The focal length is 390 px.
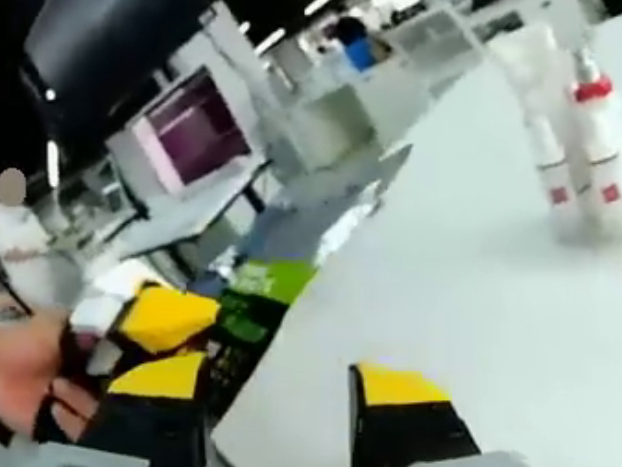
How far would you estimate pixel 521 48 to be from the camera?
268 millimetres

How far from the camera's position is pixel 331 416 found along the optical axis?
0.306 meters

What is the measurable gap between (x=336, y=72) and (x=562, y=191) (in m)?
3.077

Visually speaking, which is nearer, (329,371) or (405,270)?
(329,371)

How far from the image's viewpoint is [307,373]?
373mm

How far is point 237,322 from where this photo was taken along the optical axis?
0.148m

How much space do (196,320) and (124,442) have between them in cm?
9.0

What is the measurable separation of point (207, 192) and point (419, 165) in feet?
1.426

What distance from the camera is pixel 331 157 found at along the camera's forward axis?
376.4 centimetres

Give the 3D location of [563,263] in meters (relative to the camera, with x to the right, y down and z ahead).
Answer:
(0.223, 0.033, 0.293)

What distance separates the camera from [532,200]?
394 mm

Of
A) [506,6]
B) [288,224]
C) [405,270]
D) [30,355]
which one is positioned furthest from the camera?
[506,6]

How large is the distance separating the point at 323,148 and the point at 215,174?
297.2 cm

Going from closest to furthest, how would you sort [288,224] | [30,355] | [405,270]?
[288,224] < [30,355] < [405,270]

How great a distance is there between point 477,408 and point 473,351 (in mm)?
56

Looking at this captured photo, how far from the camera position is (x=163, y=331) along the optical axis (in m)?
0.158

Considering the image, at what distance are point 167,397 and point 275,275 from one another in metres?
0.076

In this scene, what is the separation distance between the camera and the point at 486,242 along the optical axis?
39.0 centimetres

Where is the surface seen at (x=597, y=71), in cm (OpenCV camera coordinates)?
(23.5, -11.8, 23.1)

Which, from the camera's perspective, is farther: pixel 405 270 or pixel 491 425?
pixel 405 270

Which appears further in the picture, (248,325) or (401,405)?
(248,325)

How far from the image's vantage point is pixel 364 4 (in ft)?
14.729

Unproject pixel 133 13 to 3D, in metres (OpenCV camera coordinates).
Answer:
(-0.346, -0.429, 0.623)
